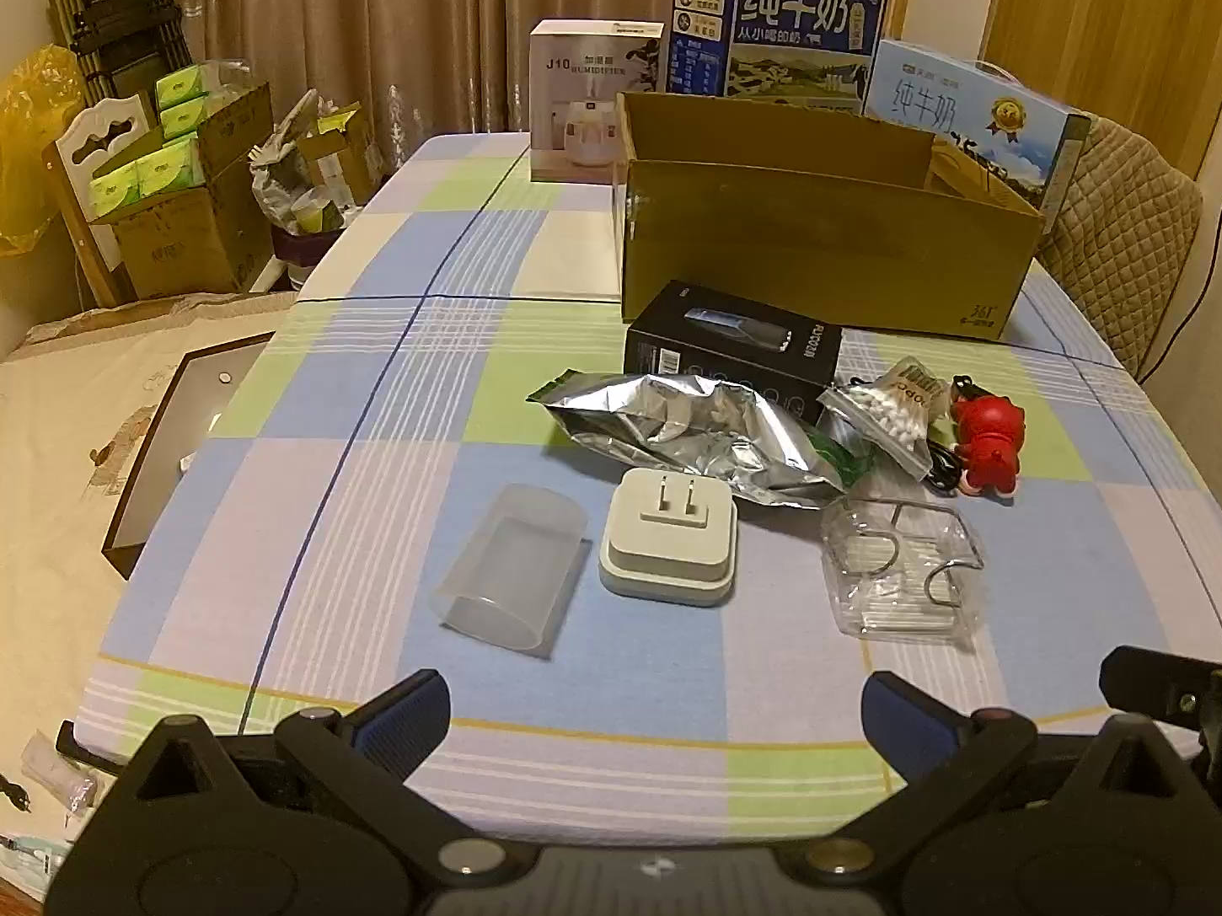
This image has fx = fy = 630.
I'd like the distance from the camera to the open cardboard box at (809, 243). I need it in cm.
Approx. 40.8 cm.
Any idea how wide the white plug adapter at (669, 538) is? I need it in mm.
Approx. 62 mm.
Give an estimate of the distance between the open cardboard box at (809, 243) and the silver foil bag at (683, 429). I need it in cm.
Approx. 19.0 cm.
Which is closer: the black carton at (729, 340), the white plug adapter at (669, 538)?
The white plug adapter.
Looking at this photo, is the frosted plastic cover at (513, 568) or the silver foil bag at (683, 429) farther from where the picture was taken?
The silver foil bag.
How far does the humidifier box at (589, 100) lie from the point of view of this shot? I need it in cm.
Approx. 54.4 cm.
